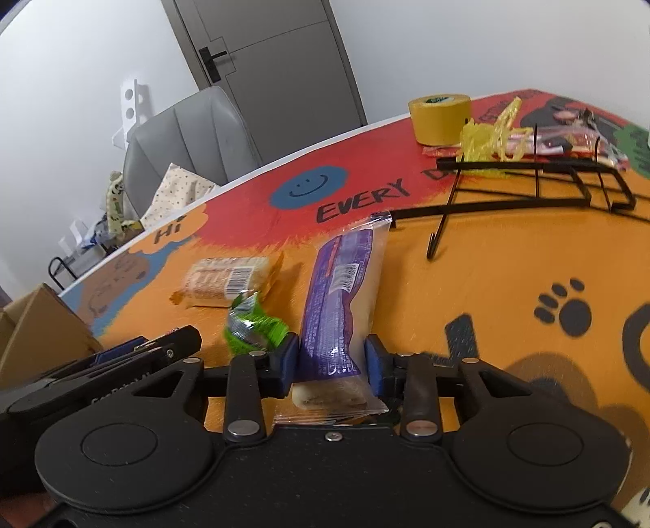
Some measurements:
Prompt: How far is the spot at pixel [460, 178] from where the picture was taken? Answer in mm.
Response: I'd say 264 millimeters.

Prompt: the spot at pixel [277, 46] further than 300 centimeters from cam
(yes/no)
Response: no

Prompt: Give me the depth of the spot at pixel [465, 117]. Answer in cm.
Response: Approximately 29.7 centimeters.

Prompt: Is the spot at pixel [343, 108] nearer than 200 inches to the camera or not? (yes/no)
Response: yes

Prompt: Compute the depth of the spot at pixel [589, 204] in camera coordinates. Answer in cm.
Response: It's 18.2 centimeters away.

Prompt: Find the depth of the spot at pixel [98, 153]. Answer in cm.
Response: 134.5 centimeters, roughly.

